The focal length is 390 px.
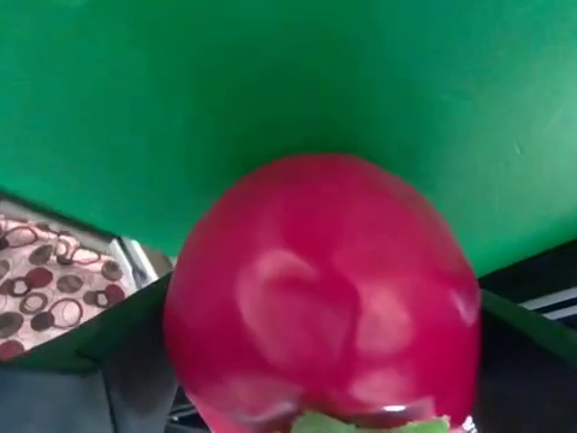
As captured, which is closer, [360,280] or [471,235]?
[360,280]

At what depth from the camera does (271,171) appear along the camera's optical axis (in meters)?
0.081

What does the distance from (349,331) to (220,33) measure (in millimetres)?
58

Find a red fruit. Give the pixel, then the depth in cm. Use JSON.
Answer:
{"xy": [323, 295], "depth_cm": 6.4}

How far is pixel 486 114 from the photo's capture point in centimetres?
8.5

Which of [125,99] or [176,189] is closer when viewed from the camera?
[125,99]

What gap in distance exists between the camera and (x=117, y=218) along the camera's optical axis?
120mm

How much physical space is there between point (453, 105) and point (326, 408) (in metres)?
0.065

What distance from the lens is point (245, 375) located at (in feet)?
0.220

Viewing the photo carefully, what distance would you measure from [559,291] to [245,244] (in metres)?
0.112

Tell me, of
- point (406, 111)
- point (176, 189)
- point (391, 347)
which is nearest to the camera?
point (391, 347)

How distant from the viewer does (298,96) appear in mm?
83

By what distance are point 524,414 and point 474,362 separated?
0.50 inches

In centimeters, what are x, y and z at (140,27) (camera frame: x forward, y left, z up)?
(7.2, 2.8, 3.5)

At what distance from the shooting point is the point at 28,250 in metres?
1.465

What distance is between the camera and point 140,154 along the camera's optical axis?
9.8cm

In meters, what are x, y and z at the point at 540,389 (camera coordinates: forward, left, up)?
(0.069, -0.044, -0.030)

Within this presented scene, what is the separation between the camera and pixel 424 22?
0.069 metres
